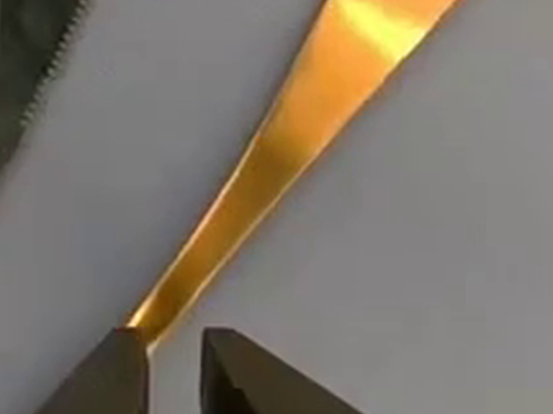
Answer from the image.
the spot at <263, 50> z-depth: 12 centimetres
depth at the gold knife at <374, 42>: 12 centimetres
estimated depth of the spot at <531, 176>: 13 centimetres
depth of the spot at <312, 284>: 12 centimetres
the spot at <515, 19> camera distance: 12 centimetres
measured distance the gold knife at <374, 42> to the spot at <515, 19>: 2 centimetres
camera range to the spot at <487, 142>: 12 centimetres
the spot at <541, 63> camera distance: 12 centimetres
